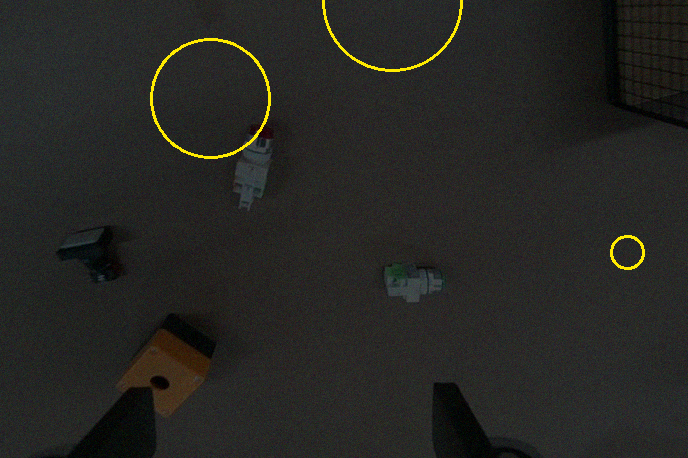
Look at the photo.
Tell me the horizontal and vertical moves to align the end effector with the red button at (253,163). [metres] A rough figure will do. 0.06 m to the left; 0.09 m up
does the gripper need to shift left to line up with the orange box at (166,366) Yep
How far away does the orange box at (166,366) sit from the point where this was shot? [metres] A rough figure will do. 0.52 m
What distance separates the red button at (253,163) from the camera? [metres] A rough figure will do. 0.46 m
